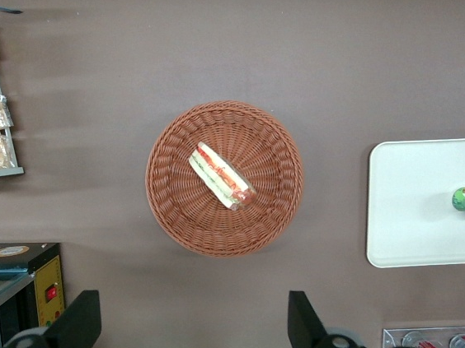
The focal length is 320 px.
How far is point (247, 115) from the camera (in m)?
0.579
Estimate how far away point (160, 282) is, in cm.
66.3
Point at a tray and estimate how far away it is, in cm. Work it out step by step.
Position in the image: (415, 206)
Endpoints: (424, 141), (424, 265)
Apparent size = 265 - 141 = 124 px
Real size ≈ 25.8 cm
Distance = focal length · real size / apparent size = 320 · 25.8 / 124 = 66.6 cm
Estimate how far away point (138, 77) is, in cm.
60.1
